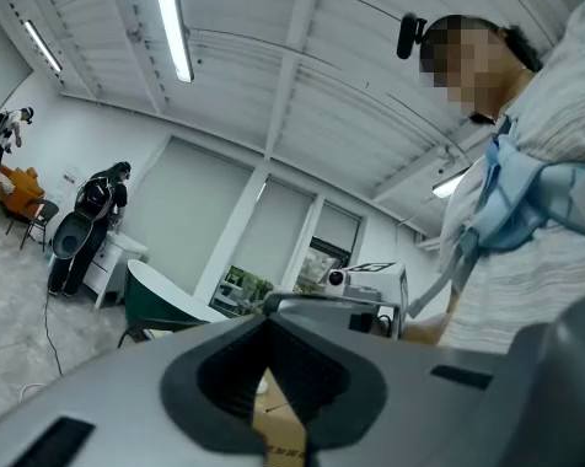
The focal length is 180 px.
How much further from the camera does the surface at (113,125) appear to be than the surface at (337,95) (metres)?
0.45
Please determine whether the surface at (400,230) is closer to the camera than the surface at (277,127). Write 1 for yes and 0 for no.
0
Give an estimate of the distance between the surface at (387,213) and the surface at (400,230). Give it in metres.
0.46
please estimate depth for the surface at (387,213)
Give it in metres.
2.83
